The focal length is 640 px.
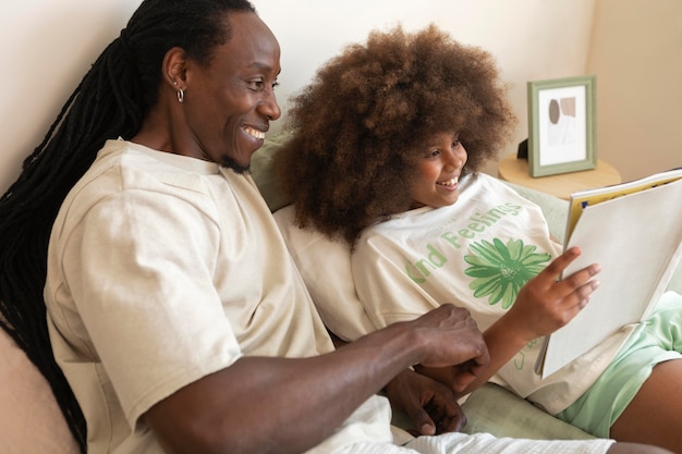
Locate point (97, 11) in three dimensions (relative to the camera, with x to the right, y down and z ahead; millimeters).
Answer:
(-480, -425, 1266)

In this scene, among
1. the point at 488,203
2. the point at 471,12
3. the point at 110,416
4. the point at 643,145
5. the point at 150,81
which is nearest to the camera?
the point at 110,416

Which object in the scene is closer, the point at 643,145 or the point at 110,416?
the point at 110,416

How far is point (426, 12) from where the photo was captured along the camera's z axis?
2002 mm

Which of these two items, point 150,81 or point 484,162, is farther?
point 484,162

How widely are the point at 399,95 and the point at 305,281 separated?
43 centimetres

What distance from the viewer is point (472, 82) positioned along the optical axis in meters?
1.40

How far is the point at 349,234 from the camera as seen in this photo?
141cm

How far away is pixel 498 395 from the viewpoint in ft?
4.38

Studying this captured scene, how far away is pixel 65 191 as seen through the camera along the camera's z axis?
119 cm

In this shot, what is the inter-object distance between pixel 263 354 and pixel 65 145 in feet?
1.71

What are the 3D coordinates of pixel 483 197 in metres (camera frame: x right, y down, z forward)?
(0.34, -0.07, 1.53)

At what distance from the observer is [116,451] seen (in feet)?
3.16

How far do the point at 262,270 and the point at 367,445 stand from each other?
38 centimetres

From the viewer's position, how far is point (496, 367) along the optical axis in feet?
3.95

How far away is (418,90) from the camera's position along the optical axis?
1305 mm

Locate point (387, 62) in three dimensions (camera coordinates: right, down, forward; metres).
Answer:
(0.10, -0.34, 1.34)

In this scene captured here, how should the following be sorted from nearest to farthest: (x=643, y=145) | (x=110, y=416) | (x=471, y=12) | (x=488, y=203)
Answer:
(x=110, y=416), (x=488, y=203), (x=471, y=12), (x=643, y=145)

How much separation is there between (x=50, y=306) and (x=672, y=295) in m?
1.29

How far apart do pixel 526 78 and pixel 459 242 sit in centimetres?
134

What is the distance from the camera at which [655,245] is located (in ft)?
3.91

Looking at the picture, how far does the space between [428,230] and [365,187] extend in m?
0.18

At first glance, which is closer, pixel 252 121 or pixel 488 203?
pixel 252 121
